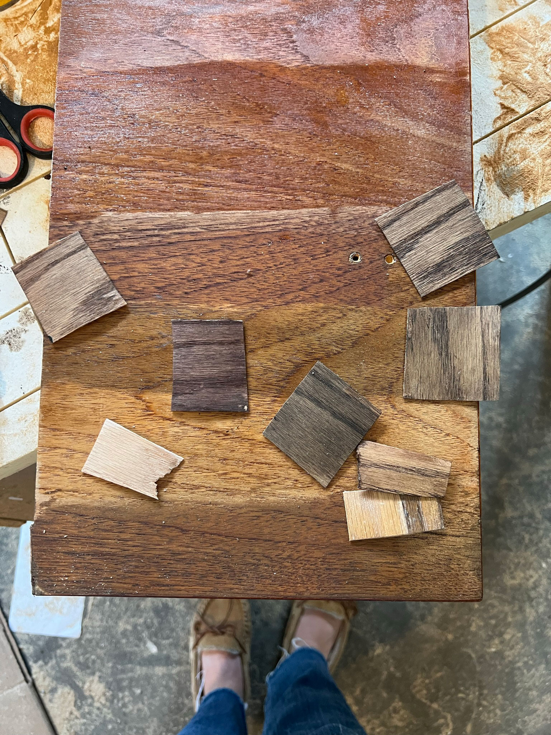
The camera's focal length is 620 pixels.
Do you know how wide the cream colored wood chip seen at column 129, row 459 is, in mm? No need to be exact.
42
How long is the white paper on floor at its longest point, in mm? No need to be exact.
159
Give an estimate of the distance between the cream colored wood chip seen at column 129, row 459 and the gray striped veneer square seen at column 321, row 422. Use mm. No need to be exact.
156
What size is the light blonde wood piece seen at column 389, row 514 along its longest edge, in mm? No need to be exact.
77
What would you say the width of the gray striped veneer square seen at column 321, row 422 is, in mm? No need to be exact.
67
